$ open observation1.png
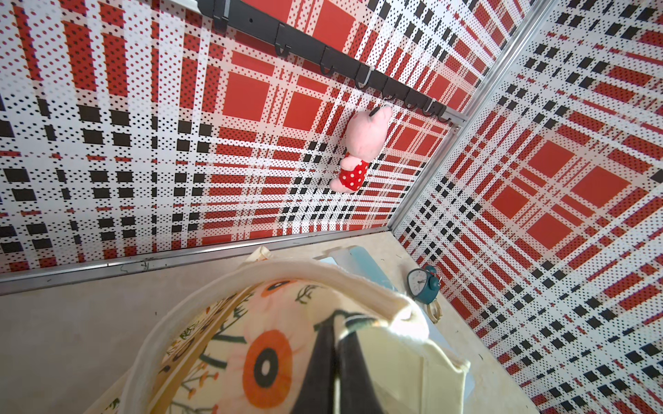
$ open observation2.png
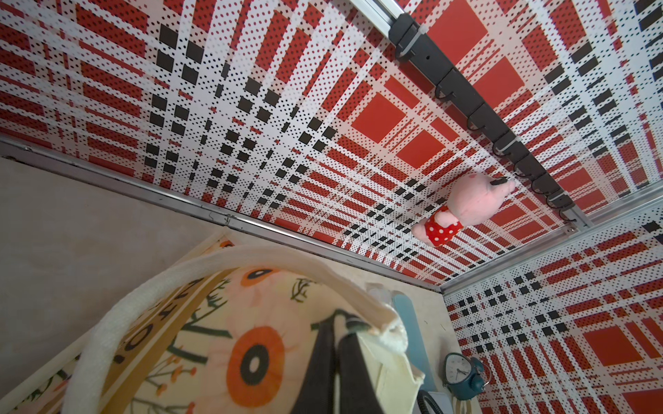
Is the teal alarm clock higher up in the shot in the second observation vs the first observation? No
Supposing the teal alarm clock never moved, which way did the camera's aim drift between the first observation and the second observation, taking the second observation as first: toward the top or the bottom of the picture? The bottom
